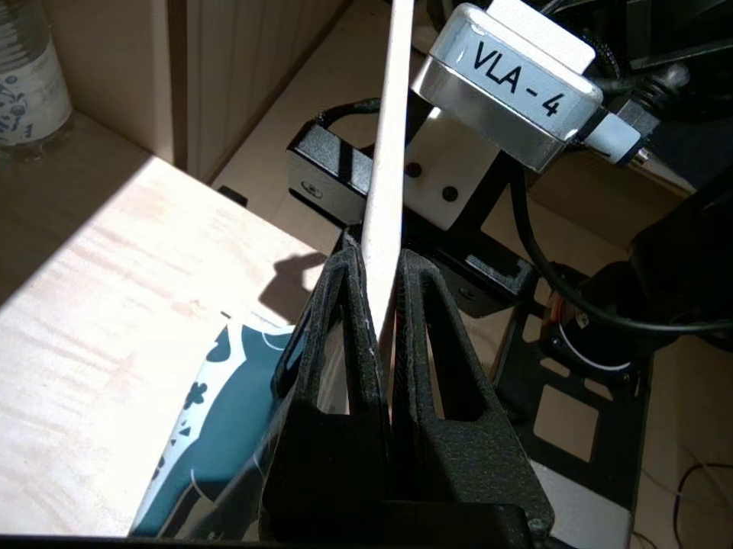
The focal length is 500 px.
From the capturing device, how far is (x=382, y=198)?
0.433ft

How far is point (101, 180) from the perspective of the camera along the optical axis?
1.101 ft

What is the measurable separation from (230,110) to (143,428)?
98.6cm

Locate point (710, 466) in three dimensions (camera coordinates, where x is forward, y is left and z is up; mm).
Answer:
(1313, -879, -493)

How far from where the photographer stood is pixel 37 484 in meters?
0.25

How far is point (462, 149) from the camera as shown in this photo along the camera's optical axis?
18.5 cm

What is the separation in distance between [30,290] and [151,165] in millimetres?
121

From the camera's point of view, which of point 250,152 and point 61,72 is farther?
point 250,152

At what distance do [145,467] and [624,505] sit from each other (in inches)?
15.76

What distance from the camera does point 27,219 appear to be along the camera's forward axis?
30.7 cm

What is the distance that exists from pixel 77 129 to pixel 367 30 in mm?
1547

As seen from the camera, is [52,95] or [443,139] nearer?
[443,139]

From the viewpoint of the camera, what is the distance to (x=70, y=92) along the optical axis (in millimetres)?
340

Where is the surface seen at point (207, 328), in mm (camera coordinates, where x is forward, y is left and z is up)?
(316, 103, -35)

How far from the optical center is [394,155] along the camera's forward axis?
0.14 m

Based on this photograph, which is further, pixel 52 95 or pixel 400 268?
pixel 52 95

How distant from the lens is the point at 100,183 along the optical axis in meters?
0.33

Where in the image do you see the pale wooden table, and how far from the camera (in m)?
(37, 305), 0.286 m
